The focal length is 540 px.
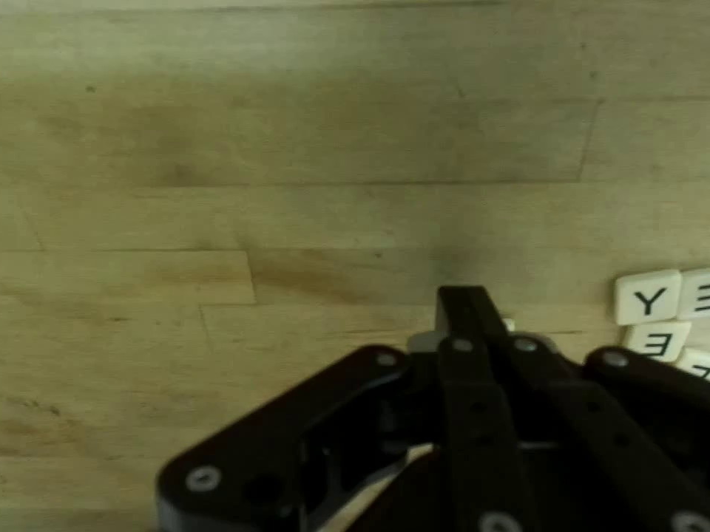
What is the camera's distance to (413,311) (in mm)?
184

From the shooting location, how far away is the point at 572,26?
0.127 metres

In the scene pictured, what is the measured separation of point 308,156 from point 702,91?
10.2 centimetres

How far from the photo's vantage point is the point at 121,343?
0.200 m

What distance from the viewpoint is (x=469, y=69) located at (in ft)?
0.440

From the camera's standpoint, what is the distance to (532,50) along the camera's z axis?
0.131m

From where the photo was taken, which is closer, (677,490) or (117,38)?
(677,490)

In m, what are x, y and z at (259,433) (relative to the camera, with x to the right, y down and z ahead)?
(-0.017, 0.030, 0.096)

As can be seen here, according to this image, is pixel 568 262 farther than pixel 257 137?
Yes

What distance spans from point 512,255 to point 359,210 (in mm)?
50

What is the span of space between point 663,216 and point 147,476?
0.787 ft

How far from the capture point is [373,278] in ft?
0.577

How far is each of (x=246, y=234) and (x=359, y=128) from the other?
4.9cm

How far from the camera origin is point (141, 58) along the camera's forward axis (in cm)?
13.6

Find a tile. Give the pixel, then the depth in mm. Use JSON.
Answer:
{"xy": [646, 298], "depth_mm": 171}

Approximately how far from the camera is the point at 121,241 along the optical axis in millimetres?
171

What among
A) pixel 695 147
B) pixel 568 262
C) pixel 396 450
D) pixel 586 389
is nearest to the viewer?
pixel 586 389

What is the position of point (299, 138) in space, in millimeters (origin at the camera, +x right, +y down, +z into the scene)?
(-15, -35, 147)
